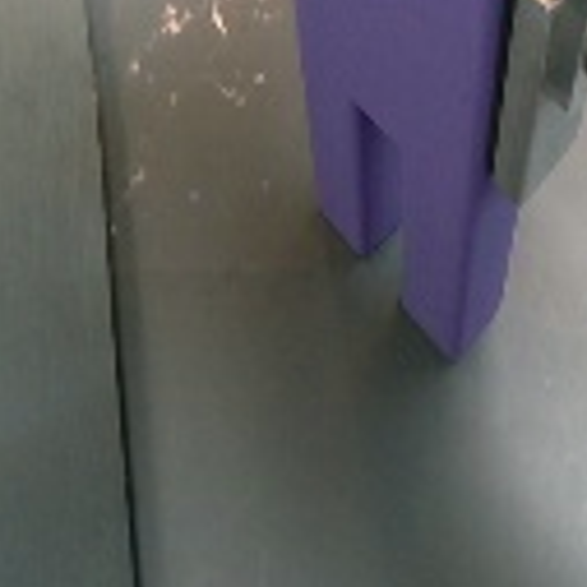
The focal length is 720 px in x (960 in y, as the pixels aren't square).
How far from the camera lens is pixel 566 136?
126 mm

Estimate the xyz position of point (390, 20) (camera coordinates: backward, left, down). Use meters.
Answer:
(-0.130, -0.018, -0.038)

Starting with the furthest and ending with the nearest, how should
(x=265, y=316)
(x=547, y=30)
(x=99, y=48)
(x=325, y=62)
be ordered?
(x=99, y=48), (x=265, y=316), (x=325, y=62), (x=547, y=30)

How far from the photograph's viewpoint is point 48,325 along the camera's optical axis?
0.572 ft

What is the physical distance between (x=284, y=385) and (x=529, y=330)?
0.063 meters

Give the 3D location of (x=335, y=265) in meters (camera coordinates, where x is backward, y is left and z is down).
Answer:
(-0.197, -0.012, -0.006)

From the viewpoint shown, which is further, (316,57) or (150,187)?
(150,187)

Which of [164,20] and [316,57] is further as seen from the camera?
[164,20]

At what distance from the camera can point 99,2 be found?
0.246 meters

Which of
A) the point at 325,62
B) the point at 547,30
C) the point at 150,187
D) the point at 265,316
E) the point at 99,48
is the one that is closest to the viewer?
the point at 547,30

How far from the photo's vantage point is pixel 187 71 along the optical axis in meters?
0.230

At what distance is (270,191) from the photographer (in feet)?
0.683

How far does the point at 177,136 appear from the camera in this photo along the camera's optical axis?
220mm

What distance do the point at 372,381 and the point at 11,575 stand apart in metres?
0.084

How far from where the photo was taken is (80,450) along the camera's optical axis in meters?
0.166

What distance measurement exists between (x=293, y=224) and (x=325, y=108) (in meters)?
0.037

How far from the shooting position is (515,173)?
12.8cm

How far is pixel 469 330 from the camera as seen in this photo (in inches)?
6.95

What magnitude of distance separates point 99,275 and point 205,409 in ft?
0.122

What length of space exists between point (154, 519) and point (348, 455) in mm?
46

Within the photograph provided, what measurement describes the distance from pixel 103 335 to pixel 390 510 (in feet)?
0.248

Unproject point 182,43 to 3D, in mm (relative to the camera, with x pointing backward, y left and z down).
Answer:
(-235, 36, -61)

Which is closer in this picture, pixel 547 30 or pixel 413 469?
pixel 547 30
